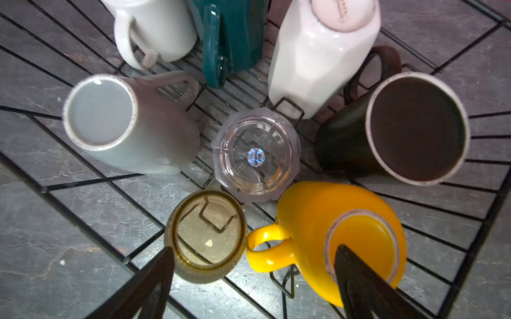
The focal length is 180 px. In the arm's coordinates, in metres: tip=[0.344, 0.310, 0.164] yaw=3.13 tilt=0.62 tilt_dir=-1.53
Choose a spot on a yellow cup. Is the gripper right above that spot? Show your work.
Yellow cup: pixel (329, 215)
Going straight down, the gripper lands at: (254, 213)
Error right in the picture ~ 0.053 m
Error up in the picture ~ 0.017 m
Picture right, in the arm's axes = (cos(yaw), sin(yaw)) = (cos(3.13), sin(3.13)) = (-1.000, 0.012)
Picture up, in the arm's axes = (-sin(yaw), cos(yaw)) = (-0.012, -1.000)
Move = error right * picture right + error up * picture up = 0.053 * (-1.000, 0.012) + 0.017 * (-0.012, -1.000) = (-0.053, -0.016) m
Goal = tip + move = (0.344, 0.310) + (-0.053, -0.016) = (0.291, 0.294) m
Length of the move = sqrt((-0.053)**2 + (-0.016)**2) = 0.055 m
Lined up (within 0.02 m)? 0.055 >= 0.02, so no
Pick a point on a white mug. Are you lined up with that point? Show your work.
White mug: pixel (134, 127)
Going straight down, the gripper lands at: (254, 213)
Error right in the picture ~ -0.080 m
Error up in the picture ~ 0.072 m
Picture right, in the arm's axes = (cos(yaw), sin(yaw)) = (cos(3.13), sin(3.13)) = (-1.000, 0.012)
Picture up, in the arm's axes = (-sin(yaw), cos(yaw)) = (-0.012, -1.000)
Move = error right * picture right + error up * picture up = -0.080 * (-1.000, 0.012) + 0.072 * (-0.012, -1.000) = (0.079, -0.073) m
Goal = tip + move = (0.344, 0.310) + (0.079, -0.073) = (0.423, 0.237) m
Length of the move = sqrt(0.079**2 + (-0.073)**2) = 0.108 m
Lined up (within 0.02 m)? 0.108 >= 0.02, so no
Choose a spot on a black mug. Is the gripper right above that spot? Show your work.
Black mug: pixel (398, 134)
Going straight down, the gripper lands at: (254, 213)
Error right in the picture ~ 0.107 m
Error up in the picture ~ 0.069 m
Picture right, in the arm's axes = (cos(yaw), sin(yaw)) = (cos(3.13), sin(3.13)) = (-1.000, 0.012)
Picture up, in the arm's axes = (-sin(yaw), cos(yaw)) = (-0.012, -1.000)
Move = error right * picture right + error up * picture up = 0.107 * (-1.000, 0.012) + 0.069 * (-0.012, -1.000) = (-0.108, -0.068) m
Goal = tip + move = (0.344, 0.310) + (-0.108, -0.068) = (0.236, 0.242) m
Length of the move = sqrt((-0.108)**2 + (-0.068)**2) = 0.128 m
Lined up (within 0.02 m)? 0.128 >= 0.02, so no
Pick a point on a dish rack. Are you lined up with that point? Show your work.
Dish rack: pixel (45, 192)
Going straight down, the gripper lands at: (254, 213)
Error right in the picture ~ -0.149 m
Error up in the picture ~ 0.031 m
Picture right, in the arm's axes = (cos(yaw), sin(yaw)) = (cos(3.13), sin(3.13)) = (-1.000, 0.012)
Picture up, in the arm's axes = (-sin(yaw), cos(yaw)) = (-0.012, -1.000)
Move = error right * picture right + error up * picture up = -0.149 * (-1.000, 0.012) + 0.031 * (-0.012, -1.000) = (0.149, -0.033) m
Goal = tip + move = (0.344, 0.310) + (0.149, -0.033) = (0.493, 0.277) m
Length of the move = sqrt(0.149**2 + (-0.033)**2) = 0.153 m
Lined up (within 0.02 m)? 0.153 >= 0.02, so no
